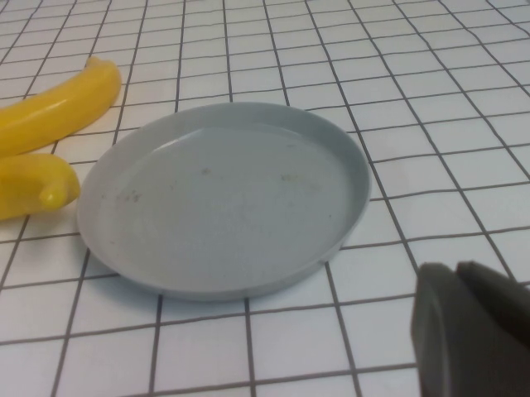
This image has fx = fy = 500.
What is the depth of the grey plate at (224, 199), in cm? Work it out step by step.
Actual size ≈ 18.2 cm
Edge pixels: (78, 216), (370, 187)
Size in pixels = √((370 − 78)² + (216 − 187)²) = 293 px
Depth = focal length × actual size / size in pixels = 500 × 18.2 / 293 = 31.1 cm
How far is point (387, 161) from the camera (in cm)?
35.3
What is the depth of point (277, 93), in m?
0.43
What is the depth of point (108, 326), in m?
0.27
